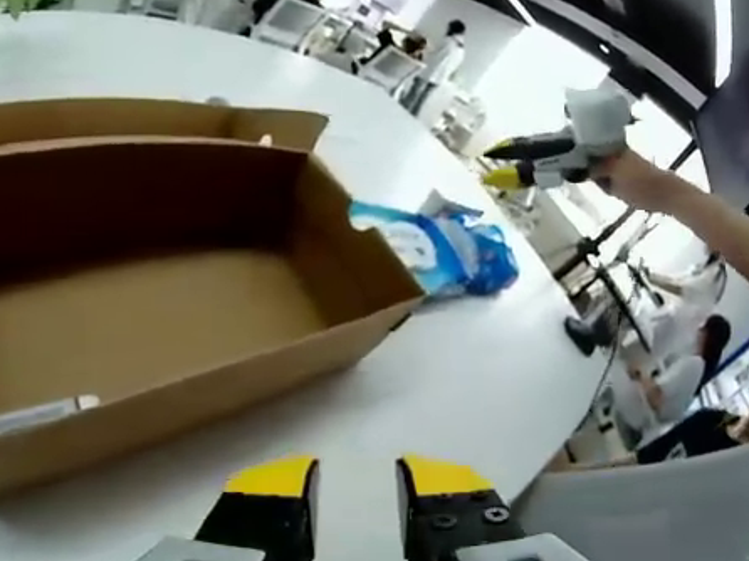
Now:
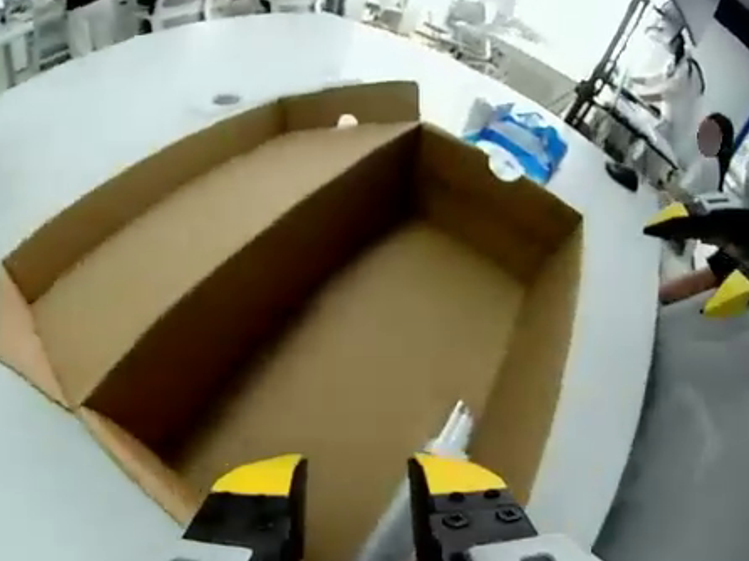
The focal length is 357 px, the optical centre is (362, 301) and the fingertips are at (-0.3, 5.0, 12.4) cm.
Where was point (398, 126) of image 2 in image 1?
[288, 148]
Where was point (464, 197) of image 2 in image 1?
[317, 237]
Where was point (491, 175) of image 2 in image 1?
[346, 220]
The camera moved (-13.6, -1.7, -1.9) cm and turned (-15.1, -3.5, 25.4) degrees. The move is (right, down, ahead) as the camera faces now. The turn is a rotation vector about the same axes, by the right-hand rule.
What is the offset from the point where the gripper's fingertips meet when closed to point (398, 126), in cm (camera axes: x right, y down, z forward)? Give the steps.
Match in image 1: (288, 148)
Lens distortion: too large to triangulate
Depth by eye ≈ 24.9 cm
Right of the camera ≈ 2.8 cm
Down from the camera ≈ -13.4 cm
Offset = (right, down, depth) - fingertips = (2.8, -13.4, 24.9) - (-0.3, 5.0, 12.4) = (3.1, -18.4, 12.5) cm
Between the fingers? no
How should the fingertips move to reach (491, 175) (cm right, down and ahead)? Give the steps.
Match in image 1: (346, 220)
Lens distortion: too large to triangulate
Depth by eye ≈ 25.1 cm
Right of the camera ≈ 10.0 cm
Down from the camera ≈ -9.8 cm
Offset = (right, down, depth) - fingertips = (10.0, -9.8, 25.1) - (-0.3, 5.0, 12.4) = (10.3, -14.8, 12.7) cm
Between the fingers? no
